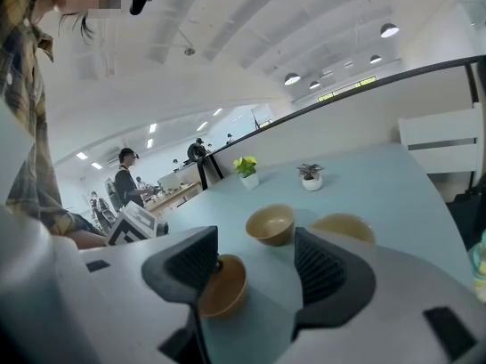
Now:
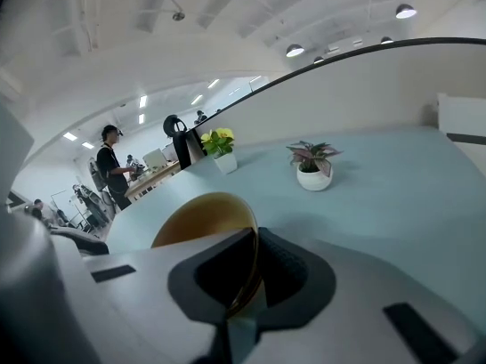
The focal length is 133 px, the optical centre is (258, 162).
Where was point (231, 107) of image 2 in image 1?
[247, 138]
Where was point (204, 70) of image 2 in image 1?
[211, 100]
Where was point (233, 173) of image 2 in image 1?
[257, 188]
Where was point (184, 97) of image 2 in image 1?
[190, 123]
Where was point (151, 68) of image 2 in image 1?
[163, 98]
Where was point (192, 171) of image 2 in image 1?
[217, 190]
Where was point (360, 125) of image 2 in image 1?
[344, 148]
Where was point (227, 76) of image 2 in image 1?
[231, 105]
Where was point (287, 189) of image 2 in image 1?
[298, 192]
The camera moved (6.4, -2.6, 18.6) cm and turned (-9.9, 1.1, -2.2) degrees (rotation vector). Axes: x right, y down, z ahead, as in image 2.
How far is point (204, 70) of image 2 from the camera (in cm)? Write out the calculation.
Match in image 1: (211, 100)
Lens distortion: too large to triangulate
Depth ≈ 287.7 cm
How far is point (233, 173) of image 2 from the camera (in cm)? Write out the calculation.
Match in image 1: (257, 188)
Lens distortion: small
Without the rotation = (257, 188) rotated by (9.9, -1.1, 2.2) degrees = (254, 165)
Disparity in x = 254 - 233 = 21 px
Pixels from centre = 254 - 258 = -4 px
Depth = (focal length × move right - pixels from centre × move ahead) / disparity = (133 × 6.4 - (-4) × 18.6) / 21 = (851.2 - (-74.4)) / 21 = 925.6 / 21 = 44.1 cm
